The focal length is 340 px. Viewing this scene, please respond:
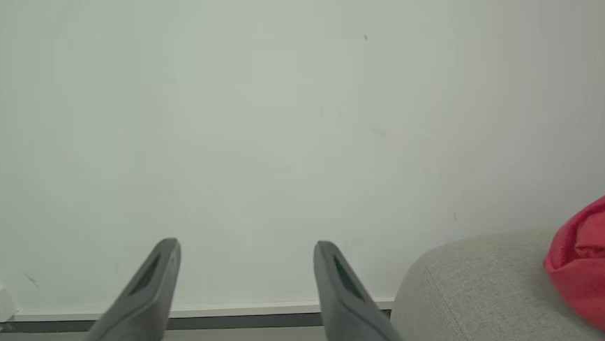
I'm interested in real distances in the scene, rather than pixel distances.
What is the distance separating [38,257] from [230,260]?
510 millimetres

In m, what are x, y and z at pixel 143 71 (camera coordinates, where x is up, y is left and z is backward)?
(0.184, 0.295, -0.632)

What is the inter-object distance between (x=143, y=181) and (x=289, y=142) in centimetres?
32.0

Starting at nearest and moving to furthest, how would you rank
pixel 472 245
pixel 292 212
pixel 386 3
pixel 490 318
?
1. pixel 490 318
2. pixel 472 245
3. pixel 386 3
4. pixel 292 212

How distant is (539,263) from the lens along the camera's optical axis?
0.371 meters

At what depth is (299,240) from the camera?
28.79 inches

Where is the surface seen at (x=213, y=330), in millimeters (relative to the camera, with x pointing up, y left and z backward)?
(-403, 226, -805)

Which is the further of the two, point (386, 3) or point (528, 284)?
point (386, 3)

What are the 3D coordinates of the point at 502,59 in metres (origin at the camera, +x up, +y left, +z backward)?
(0.173, -0.314, -0.623)

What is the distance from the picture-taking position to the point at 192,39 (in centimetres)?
61.7

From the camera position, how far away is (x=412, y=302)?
1.387 feet

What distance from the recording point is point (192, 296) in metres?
0.784

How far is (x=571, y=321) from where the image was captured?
29.2 cm

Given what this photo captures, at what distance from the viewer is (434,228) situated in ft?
2.350

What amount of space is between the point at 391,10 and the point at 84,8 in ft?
1.713

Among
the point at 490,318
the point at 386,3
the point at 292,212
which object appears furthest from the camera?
the point at 292,212

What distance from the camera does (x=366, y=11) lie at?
0.605 m

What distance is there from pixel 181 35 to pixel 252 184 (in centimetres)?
29.3

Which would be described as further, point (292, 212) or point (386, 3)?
point (292, 212)

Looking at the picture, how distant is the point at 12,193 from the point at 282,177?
637 millimetres

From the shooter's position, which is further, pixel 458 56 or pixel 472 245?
pixel 458 56

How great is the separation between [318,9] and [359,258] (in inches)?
18.64

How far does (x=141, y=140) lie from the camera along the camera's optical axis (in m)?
0.670
